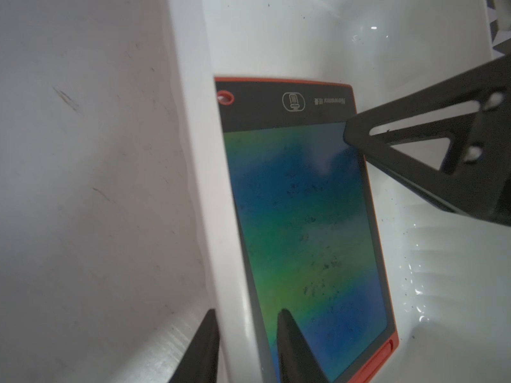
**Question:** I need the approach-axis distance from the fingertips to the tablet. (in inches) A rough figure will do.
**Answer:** Still 2 in.

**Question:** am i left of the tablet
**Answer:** Yes.

